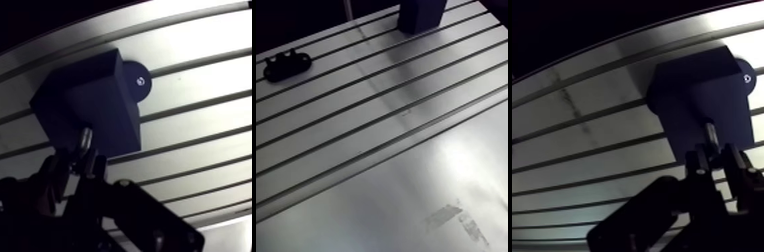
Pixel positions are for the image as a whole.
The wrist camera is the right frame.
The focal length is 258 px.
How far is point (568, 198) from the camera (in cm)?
38.4
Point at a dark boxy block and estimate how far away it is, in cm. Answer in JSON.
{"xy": [700, 94], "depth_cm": 19.8}
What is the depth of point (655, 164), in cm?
33.5
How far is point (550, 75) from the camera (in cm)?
26.1
